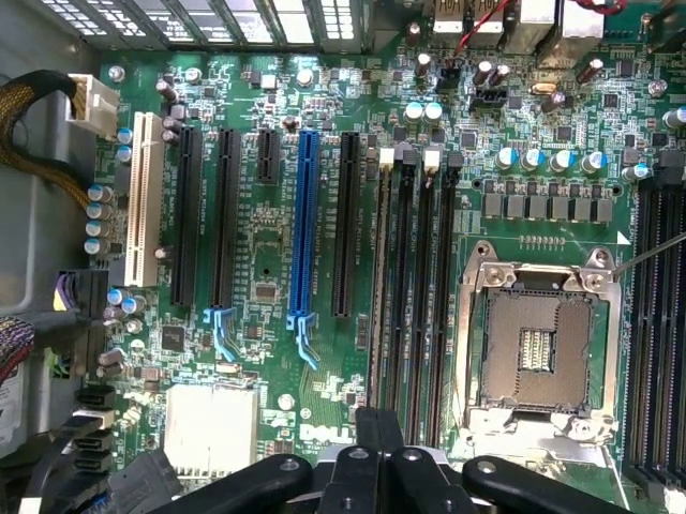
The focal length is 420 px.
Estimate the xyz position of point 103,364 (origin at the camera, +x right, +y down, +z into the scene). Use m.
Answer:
(-0.120, 0.052, 0.210)

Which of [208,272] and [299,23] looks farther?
[208,272]

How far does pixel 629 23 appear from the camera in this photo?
196 millimetres

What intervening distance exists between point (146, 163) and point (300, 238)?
0.084 m

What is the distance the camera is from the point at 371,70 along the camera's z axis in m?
0.212

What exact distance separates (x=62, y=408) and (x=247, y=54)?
20.7cm

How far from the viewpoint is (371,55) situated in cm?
21.2

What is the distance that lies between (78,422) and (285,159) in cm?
16.7

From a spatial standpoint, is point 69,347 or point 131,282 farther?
point 131,282

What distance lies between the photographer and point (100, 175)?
0.221 meters

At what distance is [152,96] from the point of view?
0.220 m

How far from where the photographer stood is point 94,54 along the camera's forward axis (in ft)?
0.728

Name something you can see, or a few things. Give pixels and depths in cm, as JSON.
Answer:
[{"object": "empty socket", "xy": [536, 348], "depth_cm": 20.5}]

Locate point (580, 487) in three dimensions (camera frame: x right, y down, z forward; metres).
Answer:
(0.118, 0.112, 0.207)

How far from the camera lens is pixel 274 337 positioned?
216 mm

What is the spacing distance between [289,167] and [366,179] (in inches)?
1.55

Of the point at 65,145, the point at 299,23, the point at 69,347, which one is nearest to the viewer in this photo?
the point at 69,347

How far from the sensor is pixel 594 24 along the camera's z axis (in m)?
0.176
